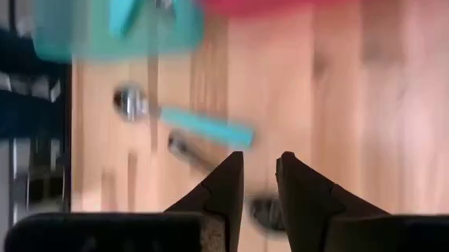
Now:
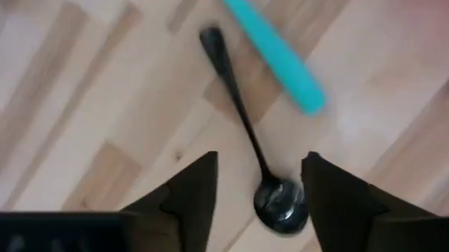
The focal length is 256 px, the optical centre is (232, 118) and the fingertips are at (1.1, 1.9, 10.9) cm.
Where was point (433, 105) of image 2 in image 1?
[314, 90]
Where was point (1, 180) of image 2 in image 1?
out of view
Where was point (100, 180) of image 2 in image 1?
out of view
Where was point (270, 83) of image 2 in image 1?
[219, 146]
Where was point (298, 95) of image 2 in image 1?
[235, 143]
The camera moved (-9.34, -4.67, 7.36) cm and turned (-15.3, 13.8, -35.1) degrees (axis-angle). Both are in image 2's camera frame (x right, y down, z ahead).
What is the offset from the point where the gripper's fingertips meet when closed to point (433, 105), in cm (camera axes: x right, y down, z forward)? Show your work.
Match in image 1: (314, 90)
Lens distortion: small
With the camera's turn undone = (314, 90) rotated by (15.3, -13.8, 35.1) degrees = (276, 60)
Shift in x = 276 - 433 = -157 px
Pixels from centre = 276 - 232 = 44 px
Depth = (focal length * move right - pixels from centre * move ahead) / shift = (256 * (-9.34) - 44 * 7.36) / (-157) = (-2391.04 - 323.84) / (-157) = -2714.88 / (-157) = 17.3 cm
Right of the camera = (x - centre x) * depth / focal length = (433 - 232) * 17.3 / 256 = 13.6 cm
Down from the camera = (y - centre y) * depth / focal length = (105 - 118) * 17.3 / 256 = -0.9 cm
From the fingertips = (right, down, depth) - fingertips = (13.6, -0.9, 17.3) - (1.1, 1.9, 10.9) = (12.5, -2.8, 6.4) cm
Would the fingertips close on that exact spot? no
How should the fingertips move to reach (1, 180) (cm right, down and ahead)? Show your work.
Match in image 1: out of view, so can't triangulate
Depth ≈ 21.3 cm
Right of the camera ≈ -19.5 cm
Down from the camera ≈ 5.2 cm
From the fingertips = (right, down, depth) - fingertips = (-19.5, 5.2, 21.3) - (1.1, 1.9, 10.9) = (-20.6, 3.3, 10.4) cm
Would the fingertips close on that exact spot? no
